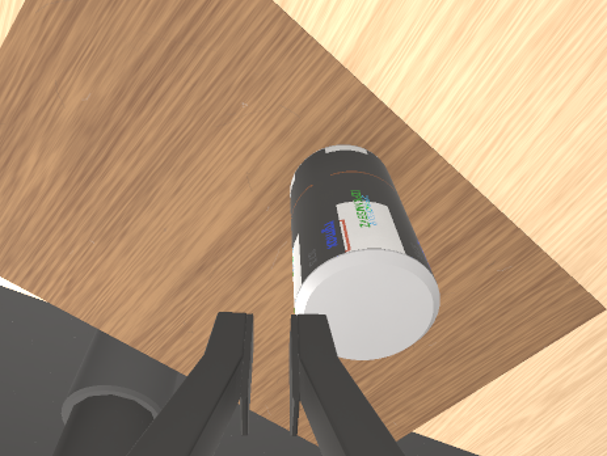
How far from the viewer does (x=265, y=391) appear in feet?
1.403

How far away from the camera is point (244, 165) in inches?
12.22

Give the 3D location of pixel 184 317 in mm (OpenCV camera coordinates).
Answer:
(-95, 71, 378)

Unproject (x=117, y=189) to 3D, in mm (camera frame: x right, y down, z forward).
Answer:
(-124, -26, 315)

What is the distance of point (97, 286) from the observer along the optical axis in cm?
35.8

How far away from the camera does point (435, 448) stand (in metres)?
1.663

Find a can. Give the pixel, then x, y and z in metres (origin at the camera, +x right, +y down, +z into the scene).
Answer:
(358,254), at (0.023, 0.011, 0.205)

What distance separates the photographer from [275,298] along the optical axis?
371mm

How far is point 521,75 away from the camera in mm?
290

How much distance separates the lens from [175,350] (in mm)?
397

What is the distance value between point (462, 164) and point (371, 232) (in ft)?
0.438

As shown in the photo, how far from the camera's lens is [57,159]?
302mm
